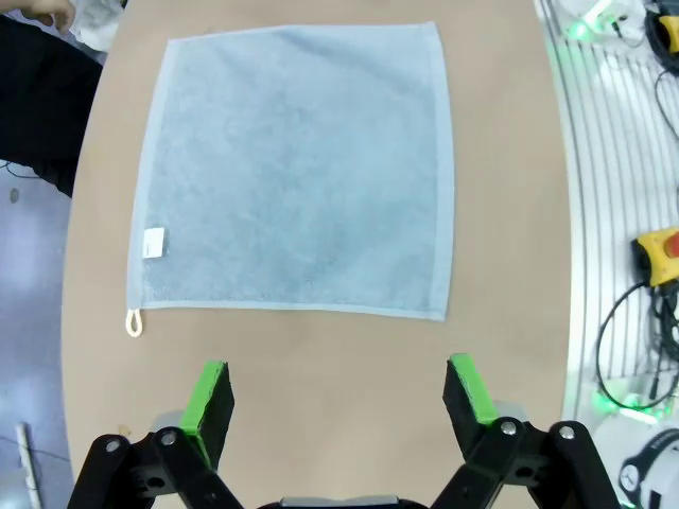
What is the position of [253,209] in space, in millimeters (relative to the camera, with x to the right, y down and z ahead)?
(-88, -54, 389)

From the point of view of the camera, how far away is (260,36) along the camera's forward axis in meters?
0.408

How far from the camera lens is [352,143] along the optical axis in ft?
1.278

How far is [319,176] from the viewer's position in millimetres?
389

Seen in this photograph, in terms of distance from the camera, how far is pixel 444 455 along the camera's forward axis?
1.169ft

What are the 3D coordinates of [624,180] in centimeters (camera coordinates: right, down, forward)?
(47.7, -13.5, 50.5)

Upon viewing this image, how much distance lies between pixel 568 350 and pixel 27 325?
6.426 ft

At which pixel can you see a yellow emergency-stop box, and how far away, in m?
(649, 260), 0.454 m

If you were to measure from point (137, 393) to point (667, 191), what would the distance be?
87.5 centimetres

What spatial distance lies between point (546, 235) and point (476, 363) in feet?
0.506

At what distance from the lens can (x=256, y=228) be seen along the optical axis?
38.8 centimetres

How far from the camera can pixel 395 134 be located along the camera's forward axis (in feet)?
1.273

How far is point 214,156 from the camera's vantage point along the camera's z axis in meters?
0.397

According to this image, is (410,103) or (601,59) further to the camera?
(601,59)

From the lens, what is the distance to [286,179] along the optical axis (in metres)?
0.390

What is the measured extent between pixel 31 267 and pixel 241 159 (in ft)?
5.328

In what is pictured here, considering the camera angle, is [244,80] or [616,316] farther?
[616,316]

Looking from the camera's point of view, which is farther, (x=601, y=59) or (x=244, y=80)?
(x=601, y=59)
